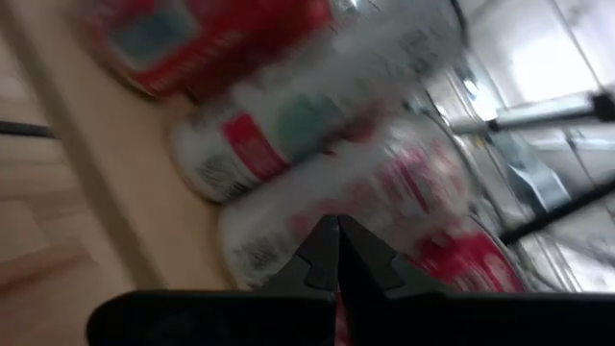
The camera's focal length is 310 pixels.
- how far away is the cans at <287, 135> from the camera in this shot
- approx. 15.5 centimetres
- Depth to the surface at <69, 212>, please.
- approx. 25.8 centimetres
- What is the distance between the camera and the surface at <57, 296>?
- approx. 21.6 centimetres
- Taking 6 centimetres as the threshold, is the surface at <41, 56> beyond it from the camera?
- yes
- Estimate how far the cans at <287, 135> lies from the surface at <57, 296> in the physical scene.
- approx. 20.6 centimetres
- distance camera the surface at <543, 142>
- approx. 241.4 centimetres
